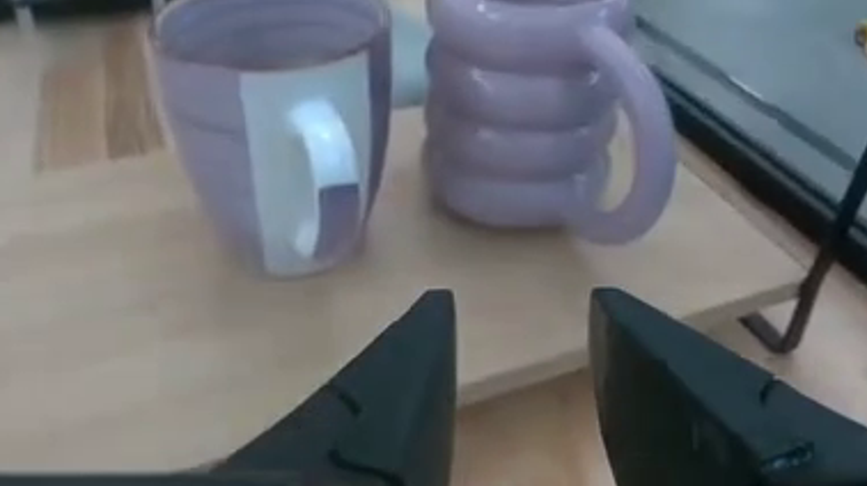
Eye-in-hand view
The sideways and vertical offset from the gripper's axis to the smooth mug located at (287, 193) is 6.8 cm to the left and 3.9 cm down.
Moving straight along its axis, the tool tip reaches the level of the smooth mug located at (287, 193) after 15.0 cm.
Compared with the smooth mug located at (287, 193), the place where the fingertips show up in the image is lower.
